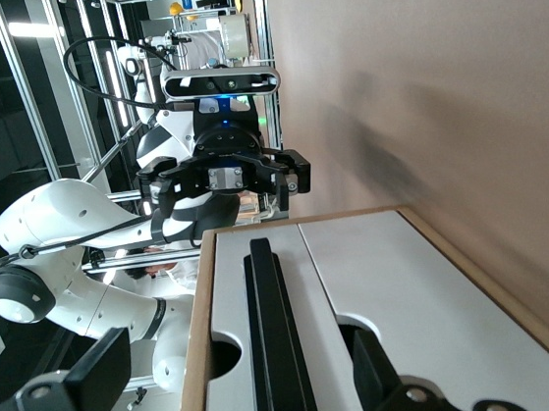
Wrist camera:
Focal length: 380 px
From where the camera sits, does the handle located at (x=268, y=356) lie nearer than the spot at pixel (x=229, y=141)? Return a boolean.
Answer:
True
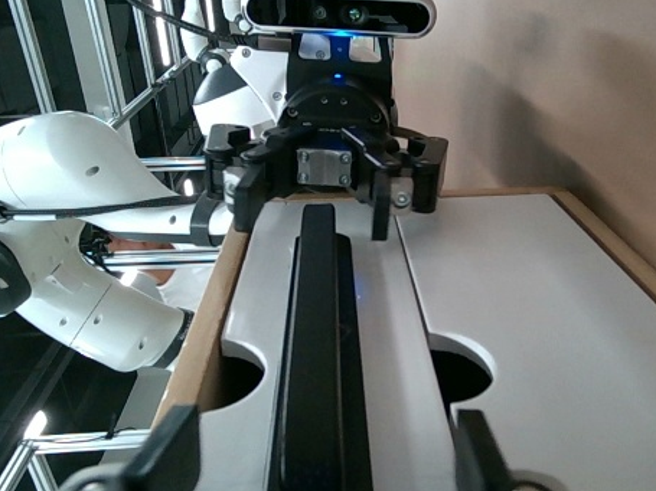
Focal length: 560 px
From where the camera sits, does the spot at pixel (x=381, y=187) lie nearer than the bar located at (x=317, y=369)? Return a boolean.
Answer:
False
